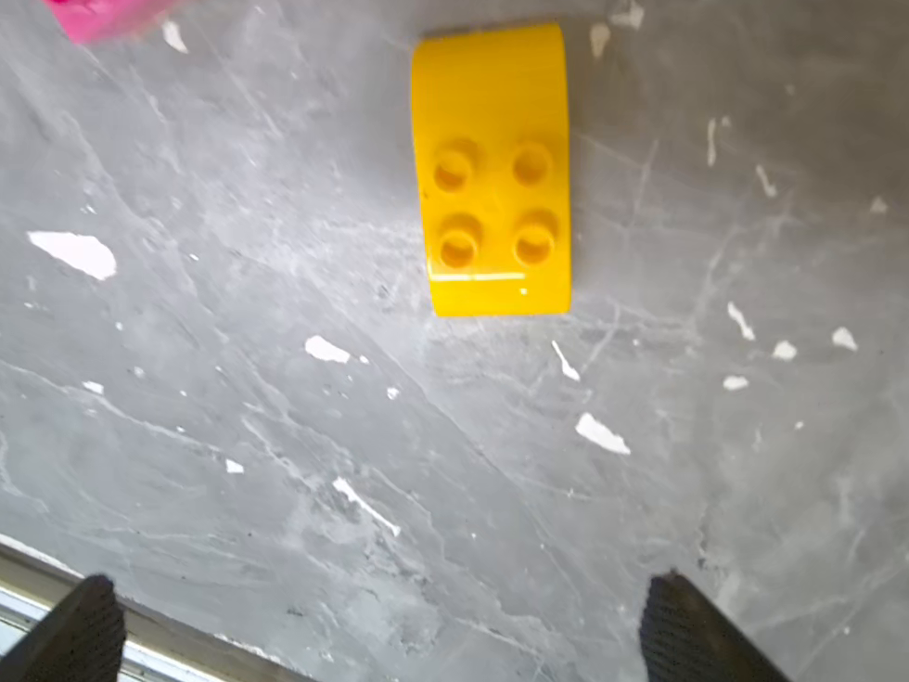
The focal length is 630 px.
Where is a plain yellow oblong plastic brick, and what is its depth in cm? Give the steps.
Pixel: (490, 83)
Endpoints: (417, 175), (568, 168)
Span in pixels = √((568 − 417)² + (175 − 168)²) = 151 px
True span ≈ 3.1 cm
Depth = focal length × true span ÷ span in pixels = 630 × 3.1 ÷ 151 = 12.9 cm
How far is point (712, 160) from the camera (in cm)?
14.3
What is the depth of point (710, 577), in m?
0.186
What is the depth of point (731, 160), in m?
0.143
